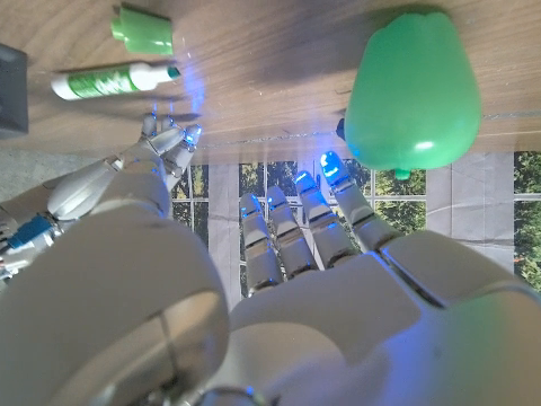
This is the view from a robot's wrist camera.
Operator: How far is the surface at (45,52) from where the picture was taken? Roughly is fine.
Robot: Estimated at 8 inches.
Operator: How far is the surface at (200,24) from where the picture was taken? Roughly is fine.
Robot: Estimated at 6 inches.
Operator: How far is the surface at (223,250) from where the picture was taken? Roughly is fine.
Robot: Estimated at 35 inches.
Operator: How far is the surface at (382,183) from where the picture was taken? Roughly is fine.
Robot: Estimated at 22 inches.
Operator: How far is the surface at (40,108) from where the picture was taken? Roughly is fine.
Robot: Estimated at 13 inches.
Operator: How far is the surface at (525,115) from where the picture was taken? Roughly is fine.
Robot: Estimated at 10 inches.
